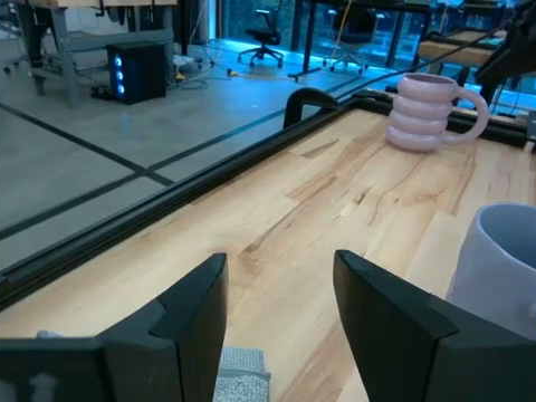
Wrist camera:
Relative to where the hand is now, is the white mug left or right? right
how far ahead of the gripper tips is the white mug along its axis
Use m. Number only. 0.067
